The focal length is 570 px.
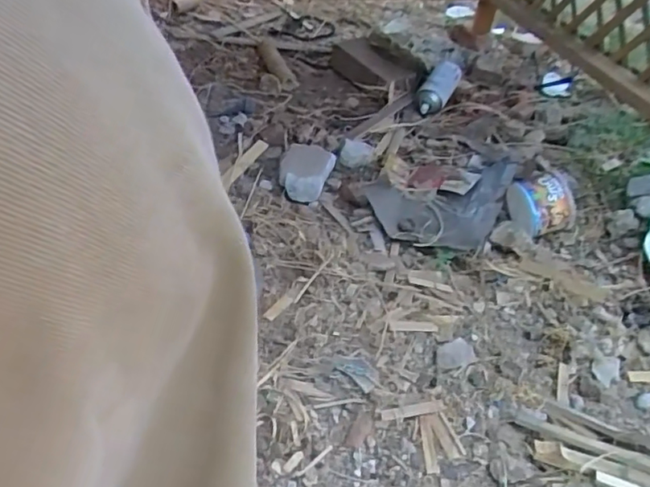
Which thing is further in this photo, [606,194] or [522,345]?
[606,194]

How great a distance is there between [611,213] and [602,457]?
50.2 cm

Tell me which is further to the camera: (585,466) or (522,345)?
(522,345)

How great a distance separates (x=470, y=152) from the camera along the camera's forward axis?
3.606 feet

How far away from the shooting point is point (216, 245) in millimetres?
110

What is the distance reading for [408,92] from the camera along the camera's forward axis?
4.006 ft

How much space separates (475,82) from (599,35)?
32.5cm

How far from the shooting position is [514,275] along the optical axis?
0.845 meters

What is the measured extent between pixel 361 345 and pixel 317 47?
3.082 ft

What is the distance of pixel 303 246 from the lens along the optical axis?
2.732ft

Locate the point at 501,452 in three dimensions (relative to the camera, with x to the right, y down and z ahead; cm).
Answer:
(19.4, 23.0, 62.1)

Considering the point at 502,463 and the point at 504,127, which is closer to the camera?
the point at 502,463

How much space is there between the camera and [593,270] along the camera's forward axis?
0.891 meters

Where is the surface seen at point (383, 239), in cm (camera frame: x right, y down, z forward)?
(9.2, -0.7, 89.5)

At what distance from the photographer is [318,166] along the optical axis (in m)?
0.945

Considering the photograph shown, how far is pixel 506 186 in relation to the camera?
3.226 ft

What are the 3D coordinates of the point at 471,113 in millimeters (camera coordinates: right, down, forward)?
(328, -290, 1263)

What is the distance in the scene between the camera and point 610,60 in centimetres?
109.1

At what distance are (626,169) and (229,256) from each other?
1156 millimetres

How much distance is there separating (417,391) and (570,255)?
0.413 m

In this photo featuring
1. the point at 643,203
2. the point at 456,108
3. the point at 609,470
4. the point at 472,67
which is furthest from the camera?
the point at 472,67

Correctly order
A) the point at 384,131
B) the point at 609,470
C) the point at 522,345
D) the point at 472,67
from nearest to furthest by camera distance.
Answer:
the point at 609,470 < the point at 522,345 < the point at 384,131 < the point at 472,67

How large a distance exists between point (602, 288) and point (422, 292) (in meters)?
0.282
